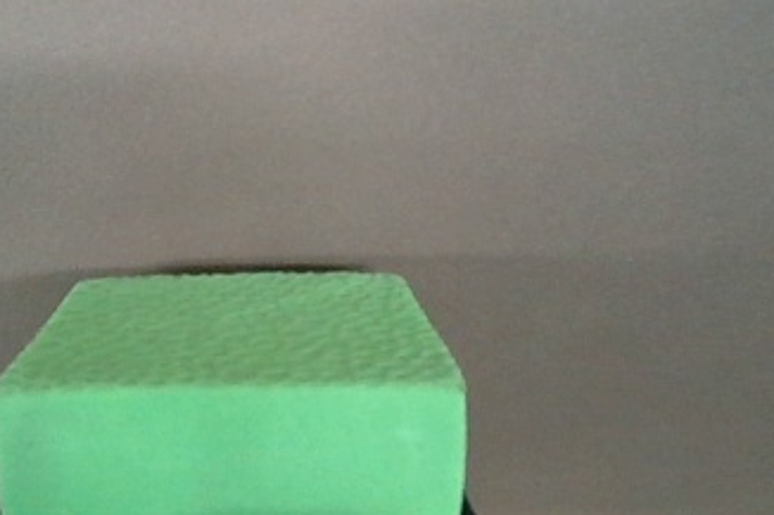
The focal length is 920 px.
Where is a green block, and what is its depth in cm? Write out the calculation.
Location: (231, 452)
Edge pixels: (1, 504), (459, 504)
Apparent size = 459 - 1 = 458 px
True size ≈ 5.8 cm
Depth = focal length · true size / apparent size = 920 · 5.8 / 458 = 11.7 cm
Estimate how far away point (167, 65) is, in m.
0.174
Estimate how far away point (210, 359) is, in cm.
12.3
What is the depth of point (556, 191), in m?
0.180
